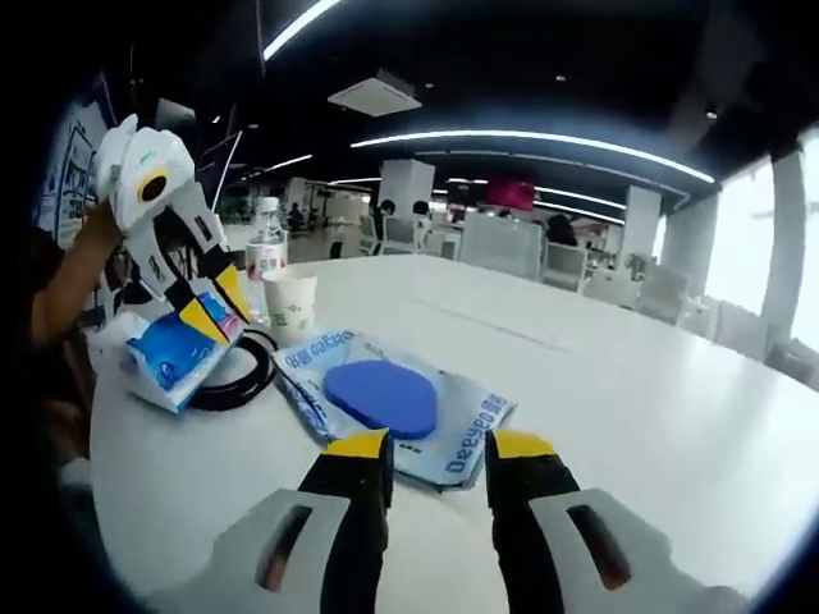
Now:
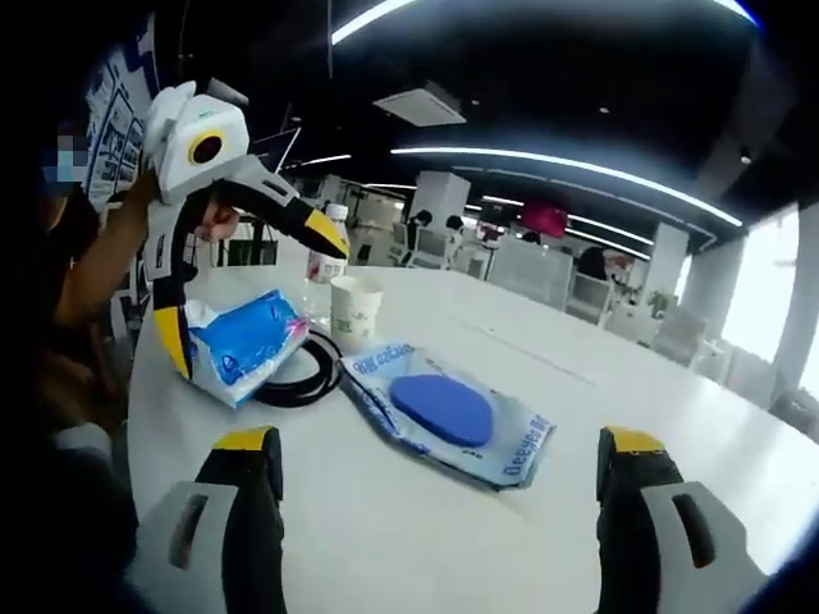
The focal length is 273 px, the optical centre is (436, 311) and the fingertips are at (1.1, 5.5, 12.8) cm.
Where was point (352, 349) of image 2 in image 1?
[288, 343]
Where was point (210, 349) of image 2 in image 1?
[145, 358]
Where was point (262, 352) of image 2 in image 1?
[197, 355]
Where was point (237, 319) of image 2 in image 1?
[170, 324]
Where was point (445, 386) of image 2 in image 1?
[386, 372]
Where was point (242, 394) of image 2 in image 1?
[180, 399]
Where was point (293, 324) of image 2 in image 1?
[225, 322]
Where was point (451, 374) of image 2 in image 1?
[392, 357]
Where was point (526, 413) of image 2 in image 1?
[478, 394]
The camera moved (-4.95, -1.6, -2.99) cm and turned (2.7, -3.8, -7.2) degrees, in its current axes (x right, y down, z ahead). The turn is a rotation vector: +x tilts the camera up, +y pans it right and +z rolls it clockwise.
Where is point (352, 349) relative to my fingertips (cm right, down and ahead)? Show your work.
Same point in image 1: (288, 343)
Lens distortion: too large to triangulate
Depth ≈ 33.3 cm
Right of the camera ≈ -10.6 cm
Down from the camera ≈ 4.9 cm
Offset = (right, down, depth) - fingertips = (-10.6, 4.9, 33.3) - (1.1, 5.5, 12.8) = (-11.7, -0.6, 20.5) cm
Is that point where the fingertips would close? no
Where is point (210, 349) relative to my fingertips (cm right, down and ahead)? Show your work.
Same point in image 1: (145, 358)
Lens distortion: too large to triangulate
Depth ≈ 15.6 cm
Right of the camera ≈ -17.6 cm
Down from the camera ≈ 3.0 cm
Offset = (right, down, depth) - fingertips = (-17.6, 3.0, 15.6) - (1.1, 5.5, 12.8) = (-18.7, -2.5, 2.8) cm
Is that point where the fingertips would close? no
